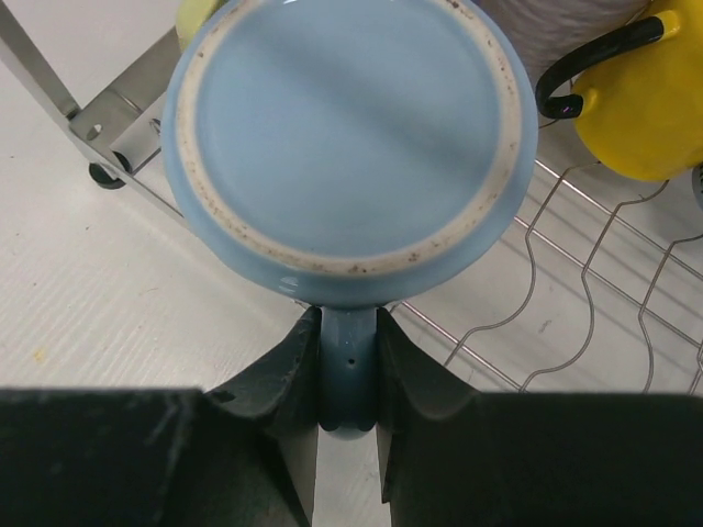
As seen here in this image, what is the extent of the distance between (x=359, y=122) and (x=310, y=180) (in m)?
0.020

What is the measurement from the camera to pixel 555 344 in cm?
27.2

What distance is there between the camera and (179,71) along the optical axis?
111 mm

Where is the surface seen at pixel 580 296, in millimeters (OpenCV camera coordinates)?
(152, 20, 283)

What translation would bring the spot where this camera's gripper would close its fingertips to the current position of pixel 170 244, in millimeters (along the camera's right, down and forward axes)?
(-110, -31, 110)

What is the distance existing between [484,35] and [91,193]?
24.9 cm

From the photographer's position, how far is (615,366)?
0.896 feet

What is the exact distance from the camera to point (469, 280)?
27.7cm

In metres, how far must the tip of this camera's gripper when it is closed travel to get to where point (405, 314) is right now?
0.122

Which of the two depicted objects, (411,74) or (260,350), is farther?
(260,350)

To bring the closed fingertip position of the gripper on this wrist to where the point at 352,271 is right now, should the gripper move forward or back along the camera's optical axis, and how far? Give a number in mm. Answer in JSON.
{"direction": "back", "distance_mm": 51}

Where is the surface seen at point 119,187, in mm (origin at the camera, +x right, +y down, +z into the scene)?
(-146, -50, 265)

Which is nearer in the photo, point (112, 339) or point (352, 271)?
point (352, 271)

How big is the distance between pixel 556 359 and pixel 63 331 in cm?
29.5

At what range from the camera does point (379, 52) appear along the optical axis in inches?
4.34

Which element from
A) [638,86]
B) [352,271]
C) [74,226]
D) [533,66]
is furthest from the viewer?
[74,226]

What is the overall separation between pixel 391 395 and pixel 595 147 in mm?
240

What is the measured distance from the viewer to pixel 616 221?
302 mm

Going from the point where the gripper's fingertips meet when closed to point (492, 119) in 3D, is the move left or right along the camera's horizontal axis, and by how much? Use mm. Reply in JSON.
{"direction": "right", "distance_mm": 36}

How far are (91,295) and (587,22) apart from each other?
29.9 centimetres

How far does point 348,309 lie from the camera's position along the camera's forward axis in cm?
10.5

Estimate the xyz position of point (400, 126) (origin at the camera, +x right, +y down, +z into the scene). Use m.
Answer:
(0.012, -0.035, 0.106)

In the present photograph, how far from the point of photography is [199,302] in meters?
0.252

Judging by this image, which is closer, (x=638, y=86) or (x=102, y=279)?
(x=638, y=86)

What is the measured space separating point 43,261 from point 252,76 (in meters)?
0.213

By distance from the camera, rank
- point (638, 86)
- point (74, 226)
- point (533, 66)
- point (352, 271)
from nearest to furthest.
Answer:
point (352, 271)
point (638, 86)
point (533, 66)
point (74, 226)

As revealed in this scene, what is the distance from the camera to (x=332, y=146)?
105 millimetres
